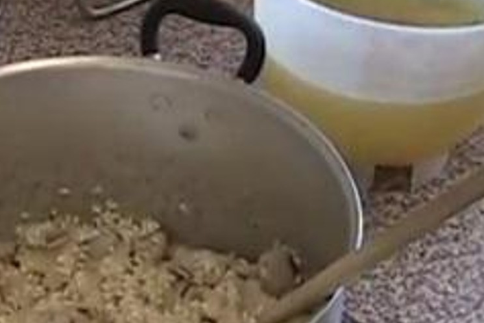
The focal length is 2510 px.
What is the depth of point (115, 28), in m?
1.960
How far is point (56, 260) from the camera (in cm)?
168.5
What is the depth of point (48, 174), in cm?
171.3
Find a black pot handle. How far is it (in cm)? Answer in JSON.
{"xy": [206, 16], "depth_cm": 173.5}
